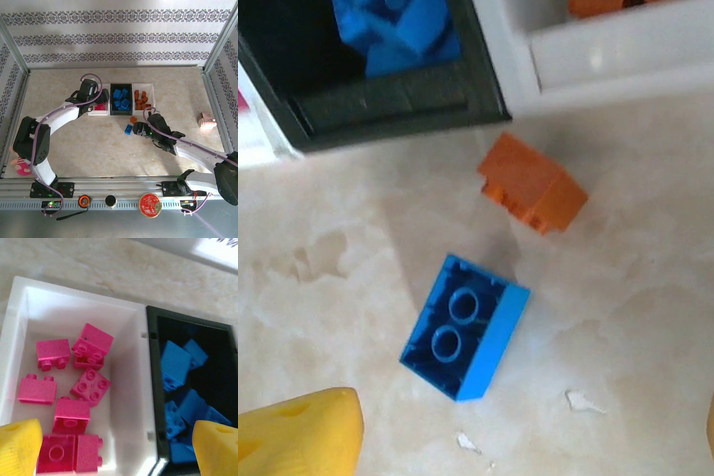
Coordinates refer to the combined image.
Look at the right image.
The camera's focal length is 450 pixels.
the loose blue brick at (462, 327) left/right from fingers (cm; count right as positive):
-2.7
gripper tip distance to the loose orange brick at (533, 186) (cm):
8.7
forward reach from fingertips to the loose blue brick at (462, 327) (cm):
7.3
